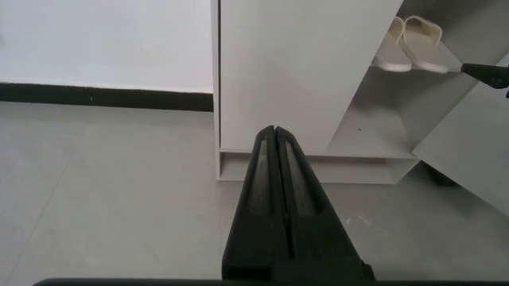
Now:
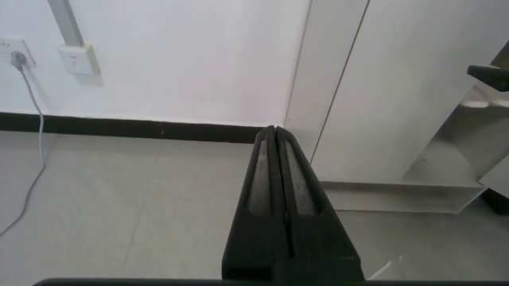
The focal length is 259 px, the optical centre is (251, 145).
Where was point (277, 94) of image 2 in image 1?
[205, 56]
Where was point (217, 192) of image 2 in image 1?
[141, 161]
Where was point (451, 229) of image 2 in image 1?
[387, 202]
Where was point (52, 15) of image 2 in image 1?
out of view
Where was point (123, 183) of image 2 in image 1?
[44, 152]
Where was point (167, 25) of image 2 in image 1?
out of view
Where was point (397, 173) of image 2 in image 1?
[318, 143]
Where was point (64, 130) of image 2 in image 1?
out of view
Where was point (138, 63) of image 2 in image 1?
[43, 22]
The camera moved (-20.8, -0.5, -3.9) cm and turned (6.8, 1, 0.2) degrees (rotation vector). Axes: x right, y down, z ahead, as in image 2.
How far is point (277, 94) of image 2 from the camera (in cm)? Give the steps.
Match in image 1: (205, 56)
Lens distortion: small
Corrected for the turn = (205, 56) rotated by (-6.8, -1, -0.2) degrees = (202, 89)
Shift in x = 202 - 277 = -75 px
Pixels from centre = 202 - 251 = -49 px
Depth = (focal length * move right - pixels from centre * move ahead) / shift = (259 * (-20.8) - (-49) * (-3.9)) / (-75) = (-5387.2 - 191.1) / (-75) = -5578.3 / (-75) = 74.4 cm
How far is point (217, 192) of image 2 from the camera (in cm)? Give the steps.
Match in image 1: (141, 161)
Lens distortion: small
Corrected for the turn = (141, 161) rotated by (-6.8, -1, -0.2) degrees = (134, 193)
Shift in x = 134 - 217 = -83 px
Pixels from centre = 134 - 251 = -117 px
Depth = (focal length * move right - pixels from centre * move ahead) / shift = (259 * (-20.8) - (-117) * (-3.9)) / (-83) = (-5387.2 - 456.3) / (-83) = -5843.5 / (-83) = 70.4 cm
